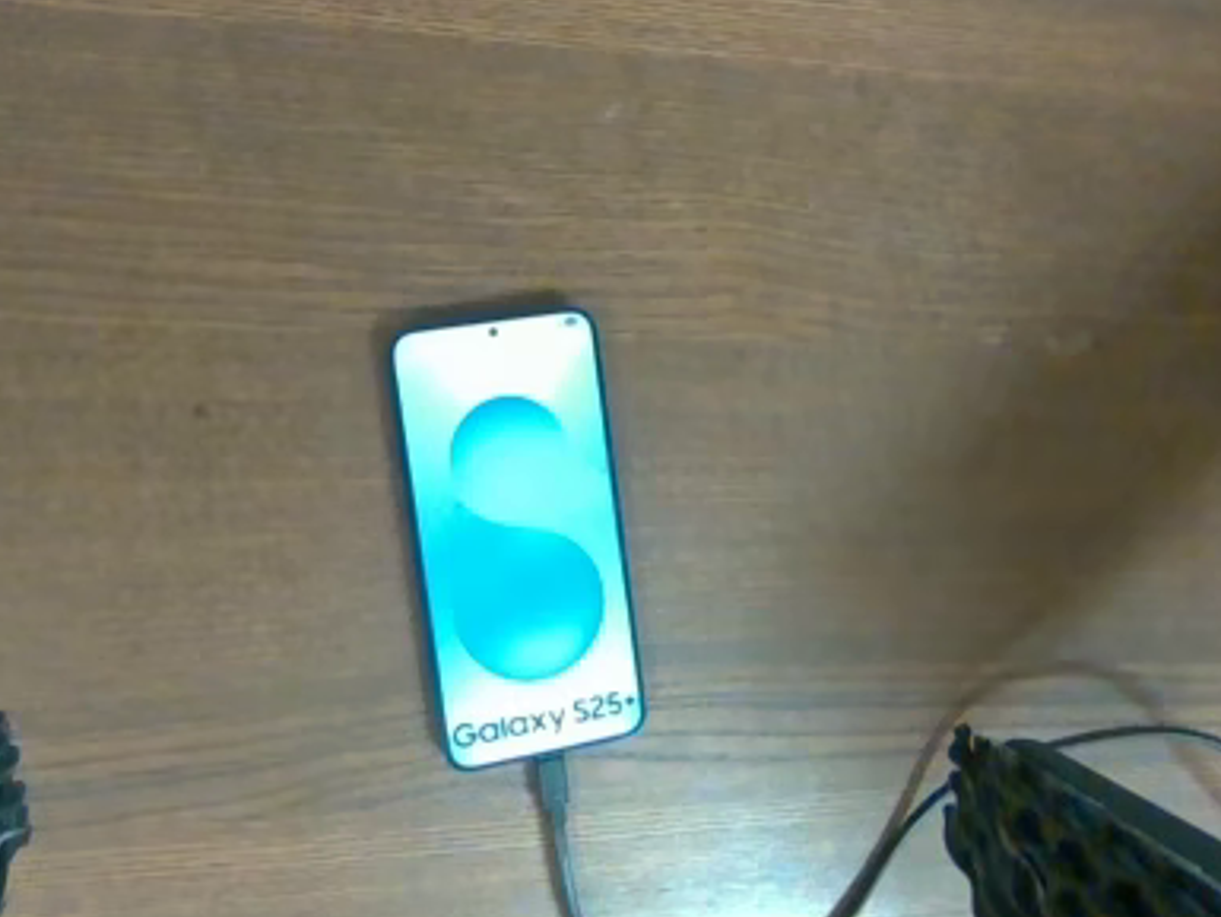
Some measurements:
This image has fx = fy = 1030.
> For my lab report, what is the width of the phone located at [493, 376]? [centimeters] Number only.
7.4
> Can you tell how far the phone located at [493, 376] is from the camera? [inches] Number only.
14.3
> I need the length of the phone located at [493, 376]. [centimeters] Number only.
15.6
